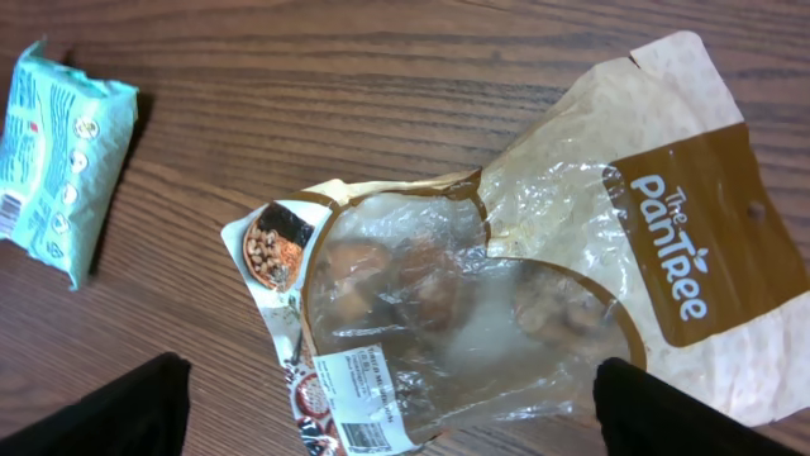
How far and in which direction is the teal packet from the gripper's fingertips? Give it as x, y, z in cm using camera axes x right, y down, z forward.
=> (-17.4, -9.3, 12.0)
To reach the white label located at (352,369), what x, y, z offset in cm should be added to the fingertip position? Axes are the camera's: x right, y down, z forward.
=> (-2.1, 2.7, 8.0)
